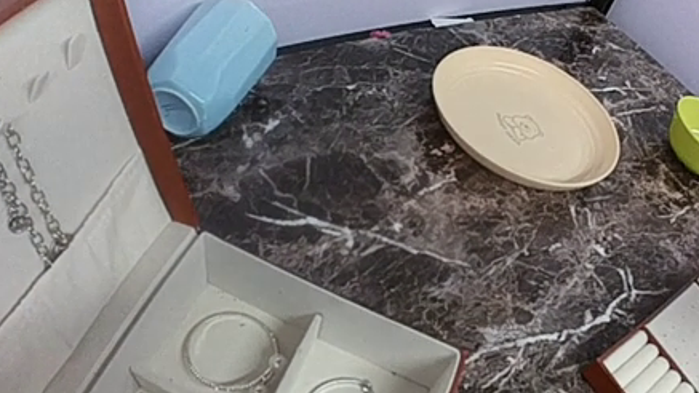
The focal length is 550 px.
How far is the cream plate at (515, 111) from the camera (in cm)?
53.6
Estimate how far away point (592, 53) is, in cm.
69.8
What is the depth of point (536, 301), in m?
0.411
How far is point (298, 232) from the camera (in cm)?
39.7
